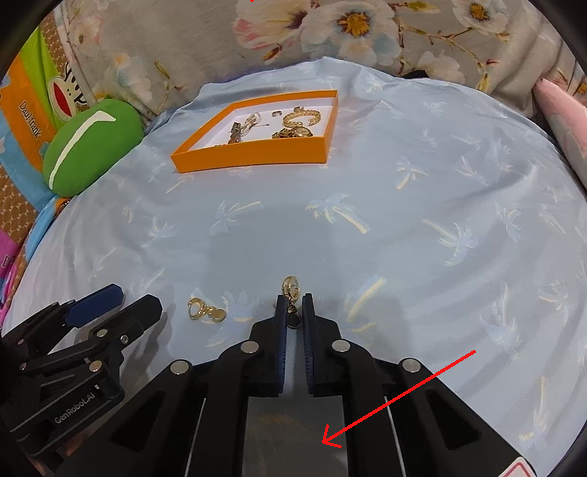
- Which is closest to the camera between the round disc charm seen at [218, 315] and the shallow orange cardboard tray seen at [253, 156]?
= round disc charm
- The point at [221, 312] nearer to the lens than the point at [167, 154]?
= yep
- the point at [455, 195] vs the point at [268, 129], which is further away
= point at [268, 129]
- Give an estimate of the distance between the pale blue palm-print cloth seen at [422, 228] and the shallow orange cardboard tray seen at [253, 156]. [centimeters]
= 18.6
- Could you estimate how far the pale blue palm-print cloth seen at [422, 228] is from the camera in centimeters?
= 15.2
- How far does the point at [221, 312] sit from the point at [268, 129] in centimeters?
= 28.4
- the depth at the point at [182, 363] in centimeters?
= 6.6
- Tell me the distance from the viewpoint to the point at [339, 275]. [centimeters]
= 14.0
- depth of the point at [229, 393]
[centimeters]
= 5.5
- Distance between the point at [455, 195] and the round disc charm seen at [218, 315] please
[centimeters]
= 21.9
